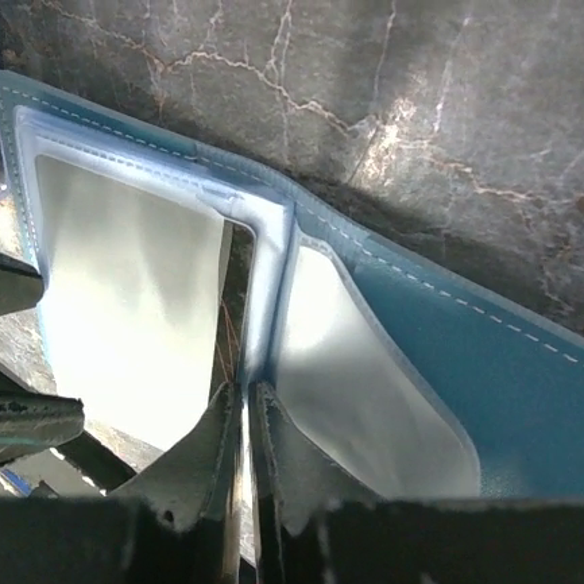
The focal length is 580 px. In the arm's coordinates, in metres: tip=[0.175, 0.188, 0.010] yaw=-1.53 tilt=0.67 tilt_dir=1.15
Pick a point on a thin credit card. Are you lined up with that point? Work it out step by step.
Thin credit card: at (135, 297)
Where the gripper would land if lowered straight down: (247, 392)
Error right in the picture: about -0.034 m
Error up in the picture: about 0.018 m
Picture right, in the arm's axes = (cos(yaw), sin(yaw)) = (cos(-1.53), sin(-1.53)) = (0.041, -0.999)
Picture up, in the arm's axes = (-sin(yaw), cos(yaw)) = (0.999, 0.041)
Move = error right * picture right + error up * picture up = -0.034 * (0.041, -0.999) + 0.018 * (0.999, 0.041) = (0.017, 0.035) m
Target = tip + move = (0.175, 0.188) + (0.017, 0.035) = (0.192, 0.223) m
Length of the move = sqrt(0.017^2 + 0.035^2) = 0.039 m
Lined up (within 0.02 m)? 0.039 >= 0.02, so no
